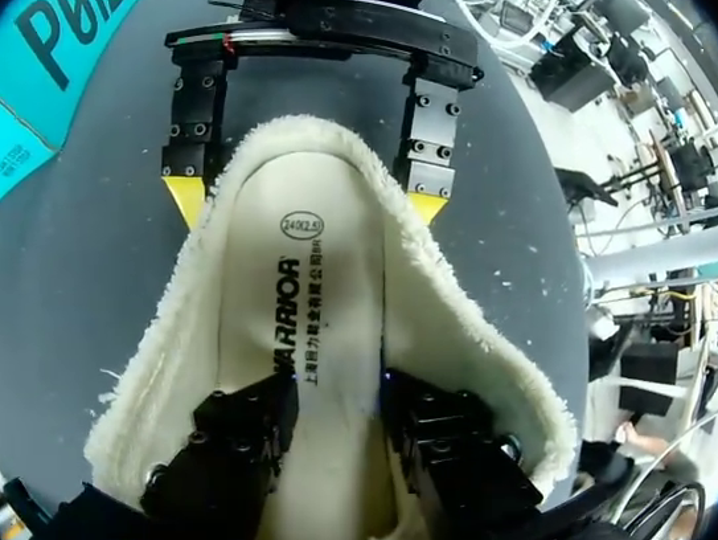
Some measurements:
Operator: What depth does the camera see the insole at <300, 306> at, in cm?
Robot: 10.9 centimetres
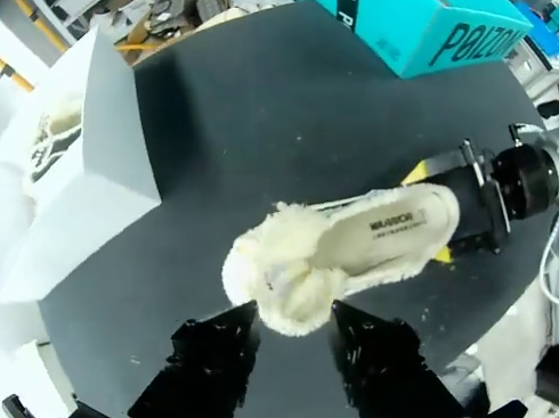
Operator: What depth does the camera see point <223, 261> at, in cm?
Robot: 26.6 centimetres
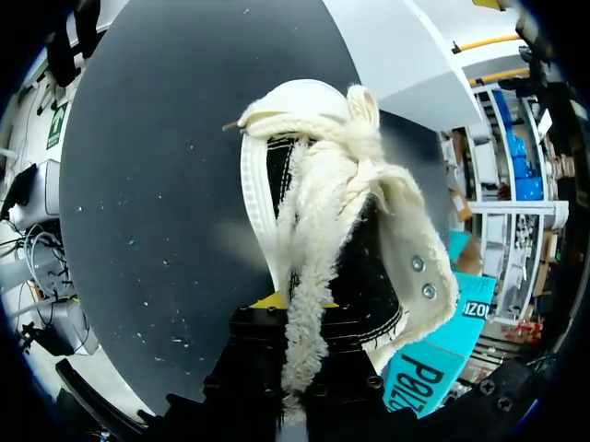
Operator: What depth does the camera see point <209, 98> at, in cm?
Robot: 14.0 centimetres
